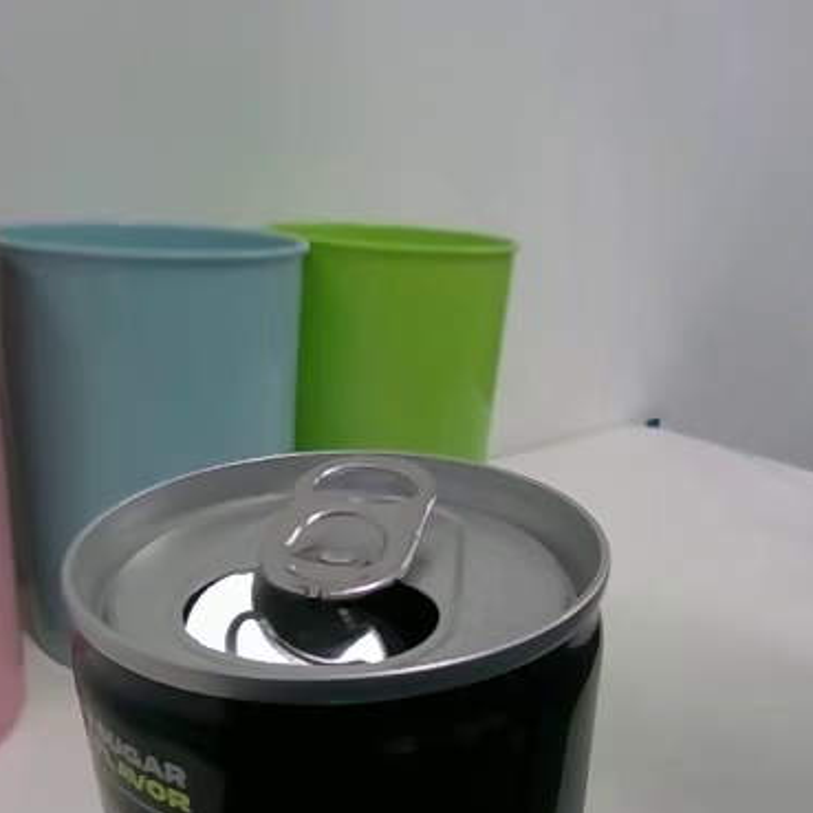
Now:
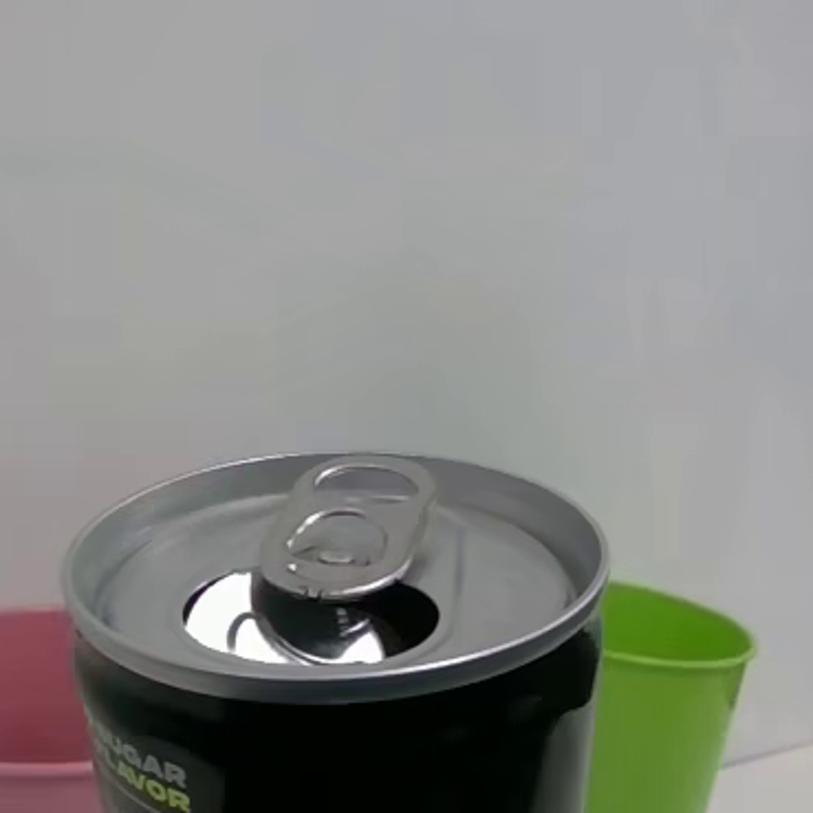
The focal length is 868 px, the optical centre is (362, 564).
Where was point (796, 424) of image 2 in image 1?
[573, 71]
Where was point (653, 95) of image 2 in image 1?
out of view
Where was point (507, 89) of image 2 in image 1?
out of view
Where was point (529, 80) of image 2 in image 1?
out of view
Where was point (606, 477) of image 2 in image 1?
[381, 116]
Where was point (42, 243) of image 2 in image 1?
out of view
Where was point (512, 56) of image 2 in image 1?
out of view
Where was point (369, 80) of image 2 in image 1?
out of view
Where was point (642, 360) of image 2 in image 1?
out of view
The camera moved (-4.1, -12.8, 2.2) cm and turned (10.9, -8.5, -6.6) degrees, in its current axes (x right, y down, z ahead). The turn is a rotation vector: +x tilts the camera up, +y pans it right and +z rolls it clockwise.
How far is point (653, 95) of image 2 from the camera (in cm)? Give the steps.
Same point in image 1: out of view, so can't triangulate
Depth by eye ~ 56.4 cm
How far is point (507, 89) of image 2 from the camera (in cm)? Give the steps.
Same point in image 1: out of view, so can't triangulate
Depth by eye ~ 51.1 cm
